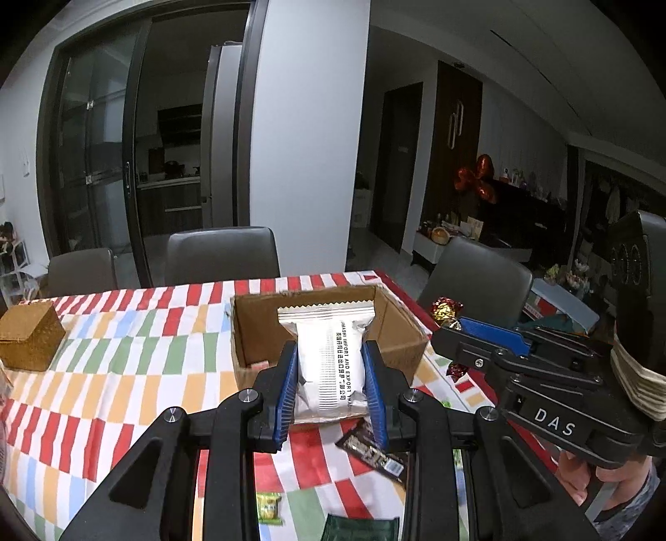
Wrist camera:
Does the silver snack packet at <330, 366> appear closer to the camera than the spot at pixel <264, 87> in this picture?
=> Yes
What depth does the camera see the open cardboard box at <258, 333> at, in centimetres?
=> Approximately 38.5 cm
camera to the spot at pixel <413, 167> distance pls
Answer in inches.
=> Approximately 101.0 in
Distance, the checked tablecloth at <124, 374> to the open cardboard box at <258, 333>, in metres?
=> Approximately 0.292 m
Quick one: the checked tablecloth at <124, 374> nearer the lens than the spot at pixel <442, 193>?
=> Yes
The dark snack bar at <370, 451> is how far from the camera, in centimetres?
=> Approximately 28.7 cm
